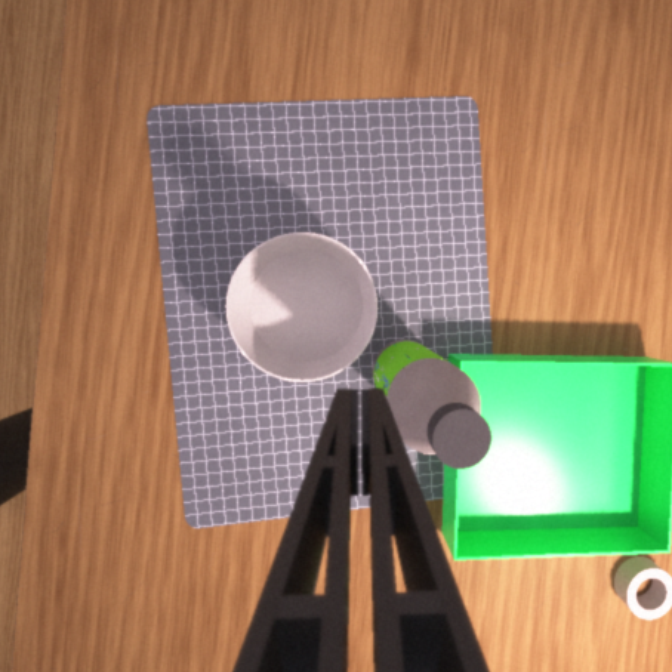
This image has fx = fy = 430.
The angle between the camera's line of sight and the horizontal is 84 deg.
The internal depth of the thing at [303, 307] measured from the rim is 49 mm.
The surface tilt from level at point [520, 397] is 0 deg.
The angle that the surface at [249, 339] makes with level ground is 81 deg.
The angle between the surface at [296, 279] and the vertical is 90 deg.
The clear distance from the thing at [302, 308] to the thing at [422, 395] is 19 mm.
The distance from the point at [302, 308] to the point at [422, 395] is 168 mm.
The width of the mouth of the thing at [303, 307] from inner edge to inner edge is 111 mm.
